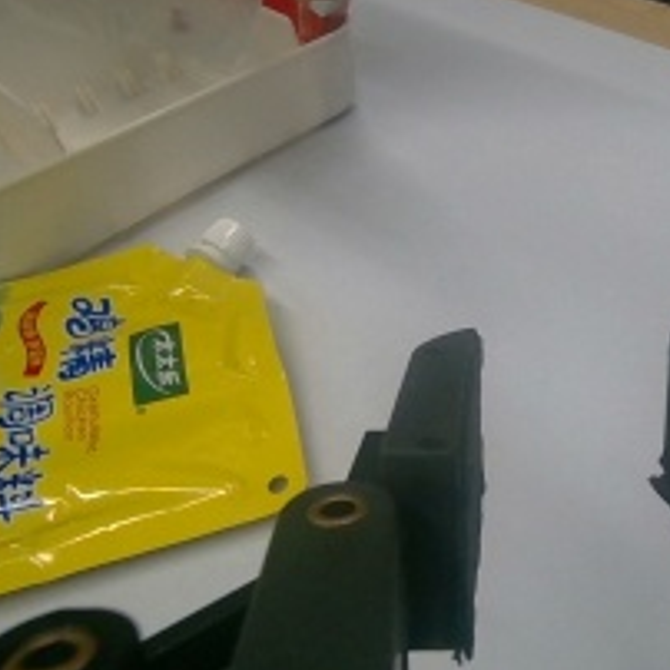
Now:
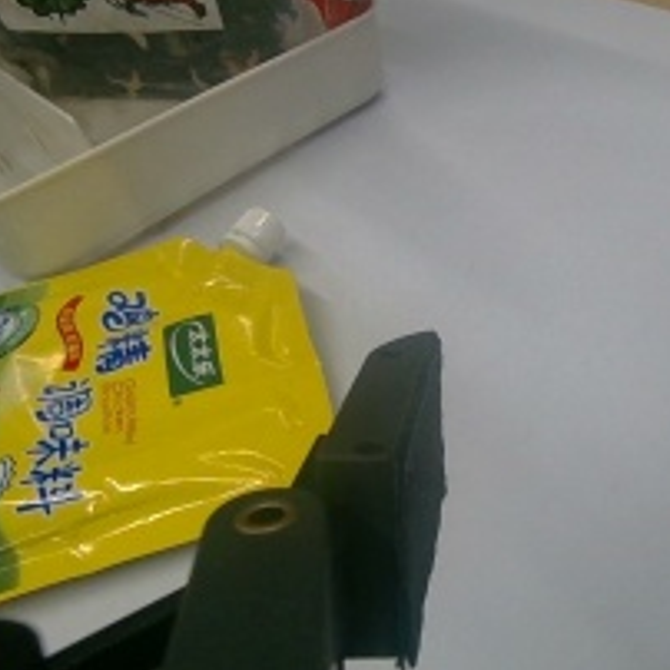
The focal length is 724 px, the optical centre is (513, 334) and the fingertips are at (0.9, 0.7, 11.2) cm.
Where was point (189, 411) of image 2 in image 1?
[153, 420]
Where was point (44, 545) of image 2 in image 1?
[3, 552]
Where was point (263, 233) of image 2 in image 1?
[232, 244]
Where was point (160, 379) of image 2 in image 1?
[125, 387]
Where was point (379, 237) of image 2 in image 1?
[347, 250]
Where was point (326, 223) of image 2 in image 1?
[291, 237]
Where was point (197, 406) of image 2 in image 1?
[161, 415]
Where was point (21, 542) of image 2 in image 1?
out of view
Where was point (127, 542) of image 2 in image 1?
[88, 550]
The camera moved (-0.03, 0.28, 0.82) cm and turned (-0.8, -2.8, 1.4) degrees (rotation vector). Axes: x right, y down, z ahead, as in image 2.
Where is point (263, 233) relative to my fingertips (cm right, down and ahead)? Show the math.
In image 1: (232, 244)
Lens distortion: small
Without the rotation = (232, 244) rotated by (0.8, 2.8, -1.4) degrees = (269, 242)
Parallax in y = 242 - 233 = 9 px, too small to triangulate
Depth ≈ 30.0 cm
Right of the camera = (x - centre x) × depth / focal length = (263 - 513) × 30.0 / 724 = -10.4 cm
Down from the camera = (y - centre y) × depth / focal length = (233 - 334) × 30.0 / 724 = -4.2 cm
From the fingertips = (right, down, depth) - fingertips = (-10.4, -4.2, 30.0) - (0.9, 0.7, 11.2) = (-11.3, -4.9, 18.8) cm
If I closed now, would that point be between the fingertips? no
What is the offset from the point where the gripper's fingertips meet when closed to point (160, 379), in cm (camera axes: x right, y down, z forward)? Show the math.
In image 1: (125, 387)
Lens distortion: small, but the point shifts too little to triangulate reliably
Depth ≈ 26.1 cm
Right of the camera = (x - centre x) × depth / focal length = (160 - 513) × 26.1 / 724 = -12.7 cm
Down from the camera = (y - centre y) × depth / focal length = (379 - 334) × 26.1 / 724 = 1.6 cm
From the fingertips = (right, down, depth) - fingertips = (-12.7, 1.6, 26.1) - (0.9, 0.7, 11.2) = (-13.6, 0.9, 14.9) cm
If I closed now, would that point be between the fingertips? no
